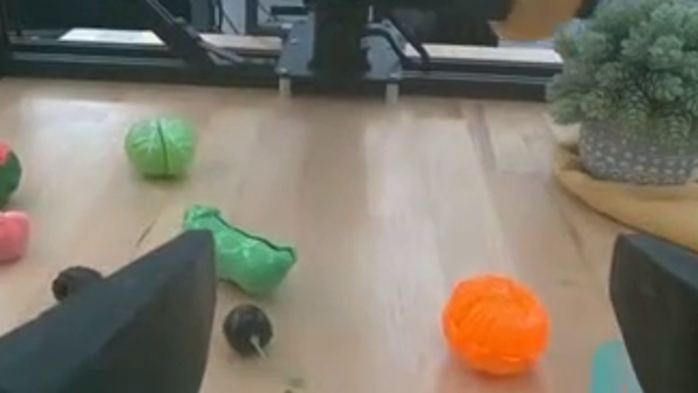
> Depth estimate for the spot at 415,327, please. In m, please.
0.387
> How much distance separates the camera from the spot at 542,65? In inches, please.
29.5
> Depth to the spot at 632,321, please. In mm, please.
102
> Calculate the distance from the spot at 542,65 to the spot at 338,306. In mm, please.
458
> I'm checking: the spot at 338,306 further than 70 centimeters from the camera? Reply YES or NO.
NO
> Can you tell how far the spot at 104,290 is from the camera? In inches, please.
3.3
